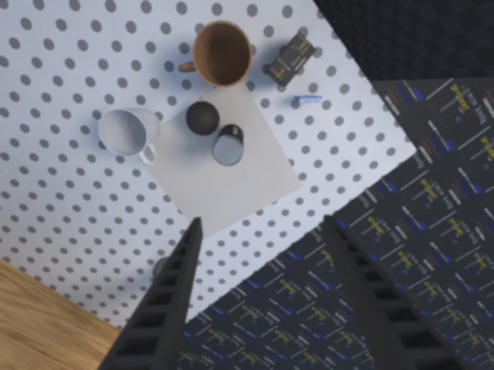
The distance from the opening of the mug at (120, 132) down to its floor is 3.7 in.
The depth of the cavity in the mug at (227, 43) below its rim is 4.3 in.
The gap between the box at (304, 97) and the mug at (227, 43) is 4.0 in.
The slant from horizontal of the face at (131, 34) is 0°.
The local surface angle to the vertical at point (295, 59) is 90°.
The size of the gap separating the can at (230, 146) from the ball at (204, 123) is 0.3 in.
